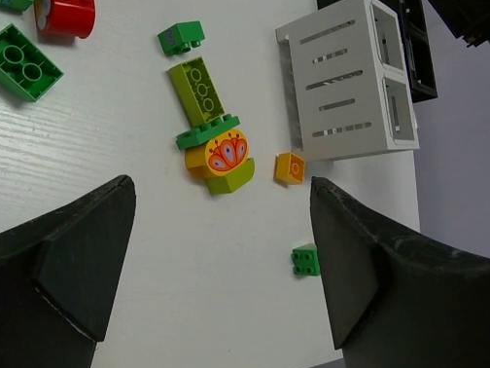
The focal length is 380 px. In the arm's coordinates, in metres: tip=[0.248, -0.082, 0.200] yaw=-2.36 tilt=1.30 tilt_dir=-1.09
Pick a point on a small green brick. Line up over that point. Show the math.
Small green brick: at (191, 80)
Where the gripper would land: (34, 215)
Offset right in the image ≈ 0.119 m
Offset up in the image ≈ 0.140 m
Image right, in the arm's axes = (cos(yaw), sin(yaw)) = (cos(-2.36), sin(-2.36)) = (-0.710, -0.704)
Image up, in the arm's axes = (-sin(yaw), cos(yaw)) = (0.704, -0.710)
Move = offset right · image right + offset up · image up = 0.119 · (-0.710, -0.704) + 0.140 · (0.704, -0.710) = (0.014, -0.183) m
Goal = tip + move = (0.248, -0.082) + (0.014, -0.183) = (0.262, -0.265) m
Distance to move = √(0.014² + (-0.183)²) = 0.184 m
Lined up before the move (within 0.02 m)? 0.184 ≥ 0.02, so no
